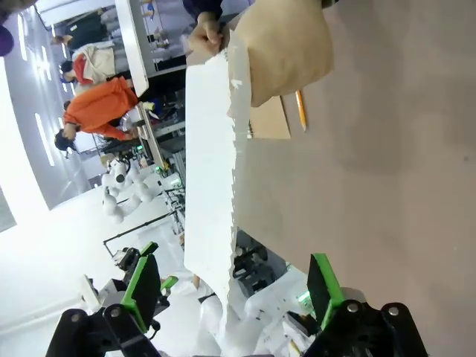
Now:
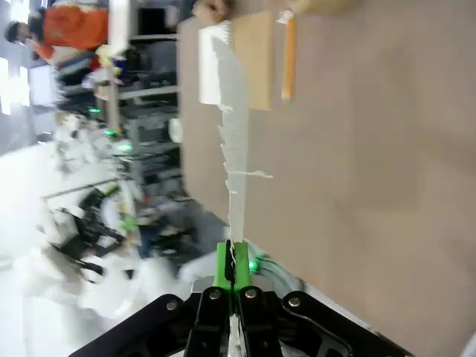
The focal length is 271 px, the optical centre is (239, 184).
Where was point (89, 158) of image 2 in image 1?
[141, 196]
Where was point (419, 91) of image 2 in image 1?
[448, 94]
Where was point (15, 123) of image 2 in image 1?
[64, 172]
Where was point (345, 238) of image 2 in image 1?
[392, 271]
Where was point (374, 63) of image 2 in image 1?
[388, 67]
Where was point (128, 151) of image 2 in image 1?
[177, 184]
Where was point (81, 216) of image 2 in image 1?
[121, 278]
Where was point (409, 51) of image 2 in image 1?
[425, 43]
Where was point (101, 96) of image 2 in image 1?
[140, 135]
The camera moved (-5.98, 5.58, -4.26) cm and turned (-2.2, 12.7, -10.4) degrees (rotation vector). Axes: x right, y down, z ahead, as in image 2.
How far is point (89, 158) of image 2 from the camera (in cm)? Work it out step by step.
Match in image 1: (141, 196)
Lens distortion: too large to triangulate
Estimated depth: about 215.9 cm
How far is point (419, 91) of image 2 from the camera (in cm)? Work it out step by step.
Match in image 1: (448, 94)
Lens distortion: too large to triangulate
Estimated depth: about 27.5 cm
